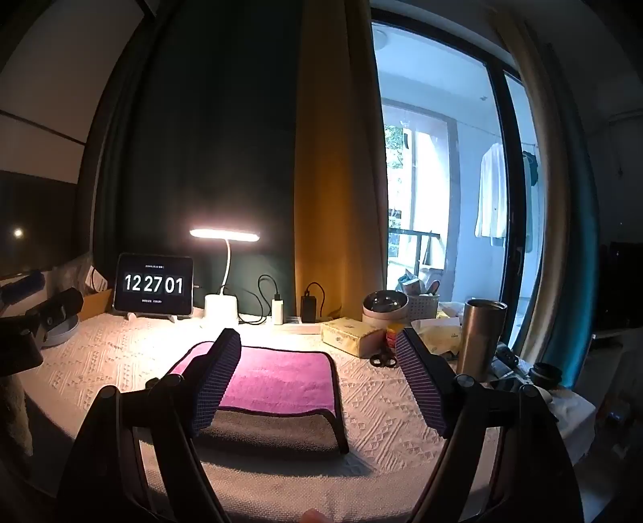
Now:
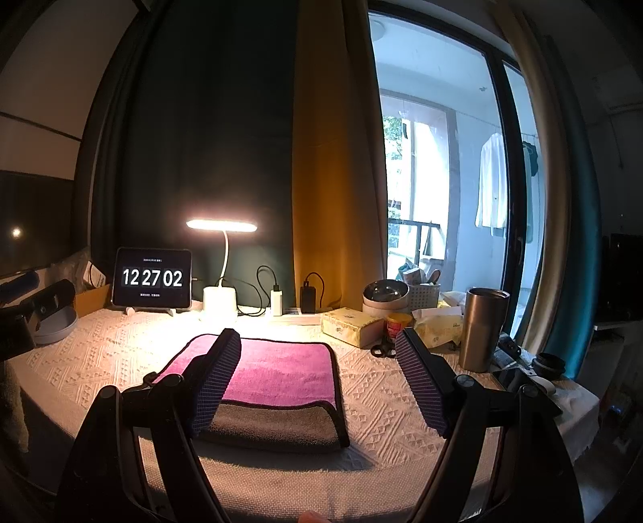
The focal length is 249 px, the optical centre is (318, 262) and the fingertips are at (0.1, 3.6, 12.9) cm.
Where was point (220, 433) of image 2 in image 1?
[222, 439]
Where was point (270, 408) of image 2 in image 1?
[271, 416]
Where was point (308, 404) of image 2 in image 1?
[308, 412]
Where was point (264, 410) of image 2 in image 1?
[265, 418]
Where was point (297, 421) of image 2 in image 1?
[297, 427]
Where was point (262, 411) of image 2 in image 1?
[263, 418]
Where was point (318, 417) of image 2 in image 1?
[318, 424]
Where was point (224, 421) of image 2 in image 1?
[226, 427]
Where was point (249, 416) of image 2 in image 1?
[251, 423]
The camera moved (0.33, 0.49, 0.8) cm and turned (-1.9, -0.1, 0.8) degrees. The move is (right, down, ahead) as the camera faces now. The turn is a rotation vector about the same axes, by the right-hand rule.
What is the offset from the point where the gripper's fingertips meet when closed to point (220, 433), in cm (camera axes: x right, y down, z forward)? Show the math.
In image 1: (222, 439)
Lens distortion: too large to triangulate
Depth ≈ 21.8 cm
Right of the camera ≈ -11.2 cm
Down from the camera ≈ 19.5 cm
Offset = (right, down, depth) − fingertips = (-11.2, 19.5, 21.8) − (0.1, 3.6, 12.9) = (-11.3, 15.9, 8.9) cm
Is that point where the fingertips would close? no
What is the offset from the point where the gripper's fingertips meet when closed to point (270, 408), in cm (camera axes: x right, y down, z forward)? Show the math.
In image 1: (271, 416)
Lens distortion: too large to triangulate
Depth ≈ 29.0 cm
Right of the camera ≈ -6.4 cm
Down from the camera ≈ 19.8 cm
Offset = (right, down, depth) − fingertips = (-6.4, 19.8, 29.0) − (0.1, 3.6, 12.9) = (-6.5, 16.2, 16.1) cm
Is that point where the fingertips would close? no
